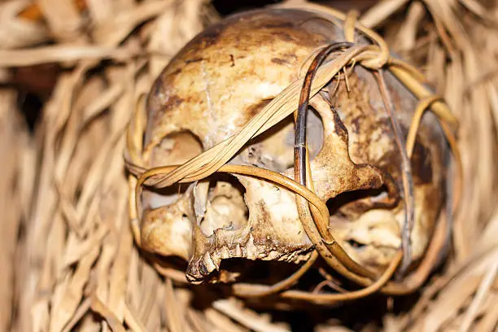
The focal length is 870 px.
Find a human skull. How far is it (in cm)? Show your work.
Pixel: (334, 150)
Edges: (148, 120), (443, 186)
Size in pixels = √((443 − 148)² + (186 − 120)²) = 302 px
True size ≈ 15.0 cm
Distance from the camera = focal length × true size / size in pixels = 870 × 15.0 / 302 = 43.2 cm
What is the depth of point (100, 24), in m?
0.583
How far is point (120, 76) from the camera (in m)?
0.576
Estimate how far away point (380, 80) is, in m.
0.447
